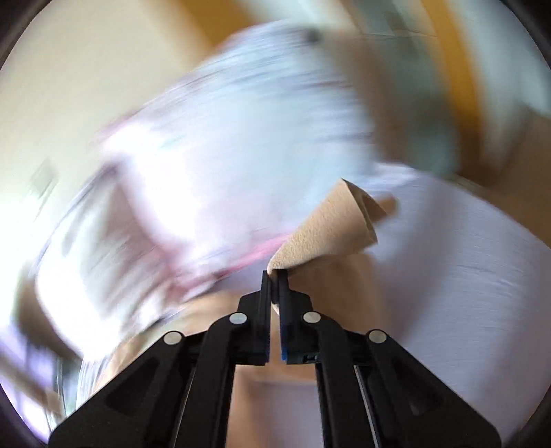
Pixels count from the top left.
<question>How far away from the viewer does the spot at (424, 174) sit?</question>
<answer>Seen from the camera, the spot at (424, 174) lies at a depth of 34.2 centimeters.</answer>
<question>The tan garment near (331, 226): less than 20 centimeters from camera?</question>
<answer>Yes</answer>
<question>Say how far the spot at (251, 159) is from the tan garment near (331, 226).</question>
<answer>Straight-line distance, the spot at (251, 159) to the tan garment near (331, 226): 22.5 centimeters.</answer>
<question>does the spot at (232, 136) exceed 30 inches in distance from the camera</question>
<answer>No</answer>
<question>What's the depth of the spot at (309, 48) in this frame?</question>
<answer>Seen from the camera, the spot at (309, 48) lies at a depth of 26.8 centimeters.</answer>
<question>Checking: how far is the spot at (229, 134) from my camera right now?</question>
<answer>The camera is separated from the spot at (229, 134) by 29.3 centimeters.</answer>
